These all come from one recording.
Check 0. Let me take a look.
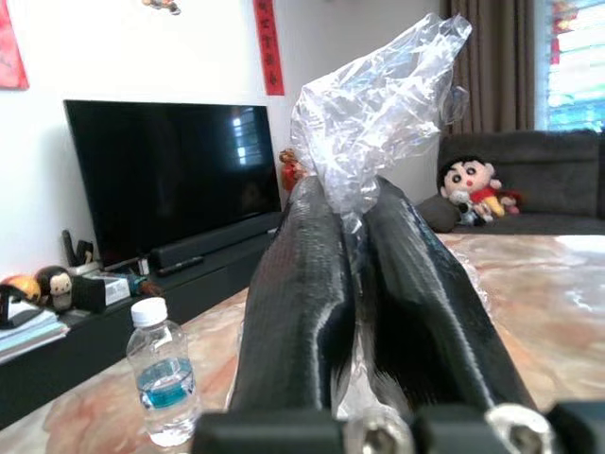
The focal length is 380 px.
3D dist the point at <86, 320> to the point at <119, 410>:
78.8 cm
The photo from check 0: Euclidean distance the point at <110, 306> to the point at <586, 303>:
117.1 cm
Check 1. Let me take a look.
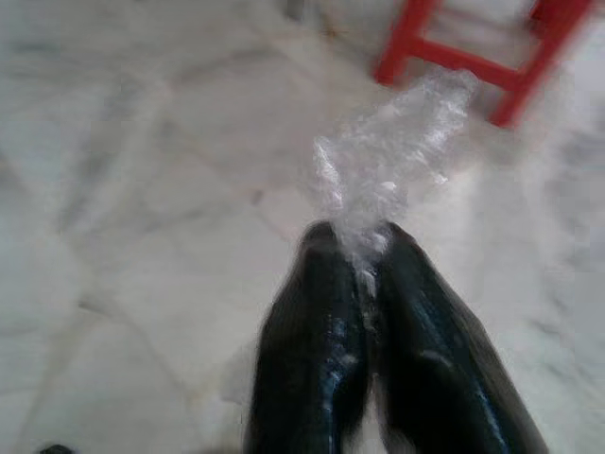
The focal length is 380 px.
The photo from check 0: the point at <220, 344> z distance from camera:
53.6 cm
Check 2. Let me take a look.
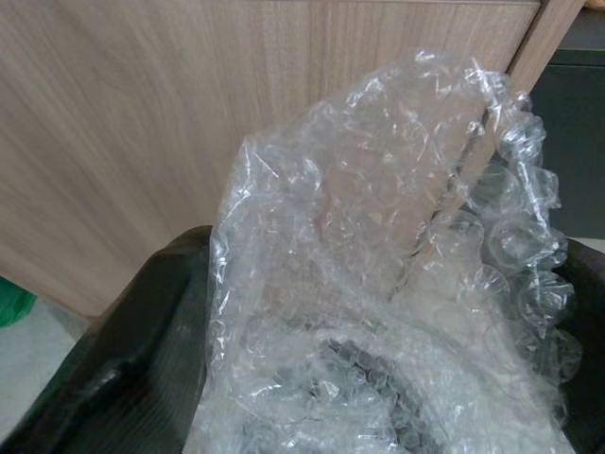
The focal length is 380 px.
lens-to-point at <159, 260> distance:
7.3 cm
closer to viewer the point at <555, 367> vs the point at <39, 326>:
the point at <555, 367>
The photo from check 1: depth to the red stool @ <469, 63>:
80.2 cm
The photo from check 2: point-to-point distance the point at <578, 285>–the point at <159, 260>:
8.0 cm
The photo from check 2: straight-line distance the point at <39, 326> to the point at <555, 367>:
103.3 cm
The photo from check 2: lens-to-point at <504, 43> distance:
16.7 cm
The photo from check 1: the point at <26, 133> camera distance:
87.1 cm
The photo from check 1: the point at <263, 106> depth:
87.9 cm
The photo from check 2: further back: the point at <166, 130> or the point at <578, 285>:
the point at <166, 130>
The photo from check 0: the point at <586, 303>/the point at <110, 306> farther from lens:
the point at <110, 306>
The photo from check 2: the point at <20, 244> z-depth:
40.0 cm
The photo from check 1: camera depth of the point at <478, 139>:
86.4 cm
